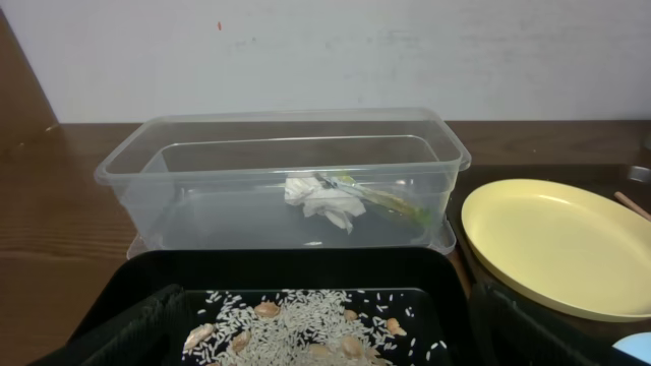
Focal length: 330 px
For alignment with the pale-yellow plate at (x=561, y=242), the direction of travel is right.
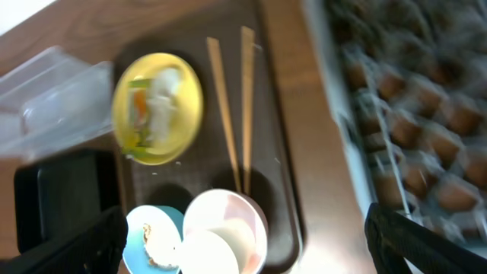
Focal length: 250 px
For alignment with the dark brown tray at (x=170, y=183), the direction of travel is left.
